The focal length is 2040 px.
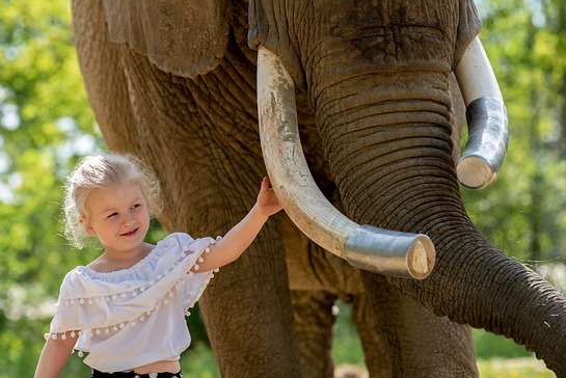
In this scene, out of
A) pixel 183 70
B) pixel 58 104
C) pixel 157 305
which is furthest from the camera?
pixel 58 104

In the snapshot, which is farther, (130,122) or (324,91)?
(130,122)

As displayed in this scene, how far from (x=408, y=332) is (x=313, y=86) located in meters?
2.09

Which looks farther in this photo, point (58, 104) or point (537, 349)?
point (58, 104)

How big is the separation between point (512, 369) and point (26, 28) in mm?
15664

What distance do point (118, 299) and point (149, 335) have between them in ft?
0.56

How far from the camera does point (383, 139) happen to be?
6620mm

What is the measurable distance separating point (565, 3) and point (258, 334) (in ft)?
100

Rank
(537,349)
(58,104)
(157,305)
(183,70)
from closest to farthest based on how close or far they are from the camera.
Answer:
(537,349), (157,305), (183,70), (58,104)

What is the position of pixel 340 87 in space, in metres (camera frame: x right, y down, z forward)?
(0.19, -0.34, 6.82)

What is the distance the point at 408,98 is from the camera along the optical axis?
6623mm

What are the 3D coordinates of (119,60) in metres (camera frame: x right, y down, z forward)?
(-0.81, -0.64, 10.12)

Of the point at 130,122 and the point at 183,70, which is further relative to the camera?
the point at 130,122

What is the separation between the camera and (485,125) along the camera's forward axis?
6.61 m

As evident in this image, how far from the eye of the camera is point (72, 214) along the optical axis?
6913mm

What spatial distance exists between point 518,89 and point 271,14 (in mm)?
35608

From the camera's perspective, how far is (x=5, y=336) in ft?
98.1

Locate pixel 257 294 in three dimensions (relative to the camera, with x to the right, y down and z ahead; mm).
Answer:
(-112, 453, 8757)

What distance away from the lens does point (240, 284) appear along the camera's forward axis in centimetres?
876

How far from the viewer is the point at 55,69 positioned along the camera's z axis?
2940 cm

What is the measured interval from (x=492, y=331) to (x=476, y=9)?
1651 mm

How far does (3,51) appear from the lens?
31680mm

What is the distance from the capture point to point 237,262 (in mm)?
8778
